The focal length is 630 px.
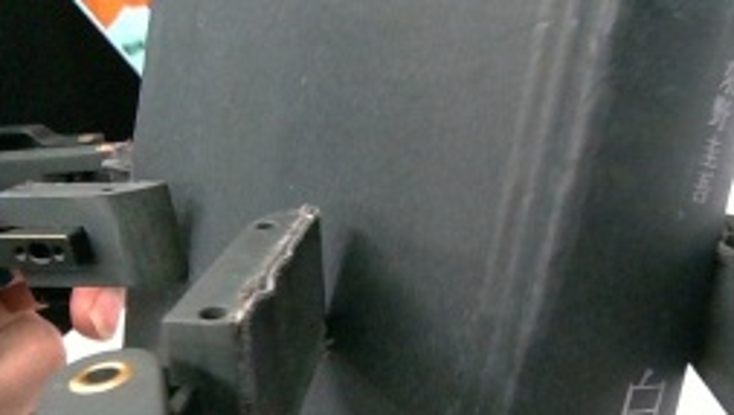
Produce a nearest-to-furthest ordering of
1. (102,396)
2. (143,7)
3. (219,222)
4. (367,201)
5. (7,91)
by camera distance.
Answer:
(102,396) → (367,201) → (219,222) → (143,7) → (7,91)

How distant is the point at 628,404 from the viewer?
0.077 m

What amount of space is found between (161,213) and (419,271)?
3.43 inches

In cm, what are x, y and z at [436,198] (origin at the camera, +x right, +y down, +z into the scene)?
(0.9, -0.1, 8.2)

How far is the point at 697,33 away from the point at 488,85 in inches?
0.96

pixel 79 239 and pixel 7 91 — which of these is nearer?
pixel 79 239

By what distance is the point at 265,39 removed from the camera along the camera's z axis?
0.123 metres

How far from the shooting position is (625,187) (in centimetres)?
6.9

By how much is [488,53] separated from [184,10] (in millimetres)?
116

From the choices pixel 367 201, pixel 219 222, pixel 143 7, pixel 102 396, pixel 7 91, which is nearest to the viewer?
pixel 102 396

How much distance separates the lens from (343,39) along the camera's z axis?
0.099m

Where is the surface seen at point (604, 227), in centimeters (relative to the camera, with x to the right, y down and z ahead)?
(2.7, 0.2, 7.0)

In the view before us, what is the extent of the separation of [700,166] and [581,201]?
0.057ft

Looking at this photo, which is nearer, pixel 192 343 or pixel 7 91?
pixel 192 343

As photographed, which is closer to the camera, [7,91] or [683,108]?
[683,108]

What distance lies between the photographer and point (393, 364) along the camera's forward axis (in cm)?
8.7

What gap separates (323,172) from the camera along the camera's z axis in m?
0.100

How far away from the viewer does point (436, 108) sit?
83 millimetres

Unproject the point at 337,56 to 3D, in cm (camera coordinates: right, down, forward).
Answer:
(-0.4, -2.3, 10.0)

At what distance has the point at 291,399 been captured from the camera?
3.23 inches

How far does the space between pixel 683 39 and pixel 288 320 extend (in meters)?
0.058

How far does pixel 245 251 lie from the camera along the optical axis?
84 millimetres
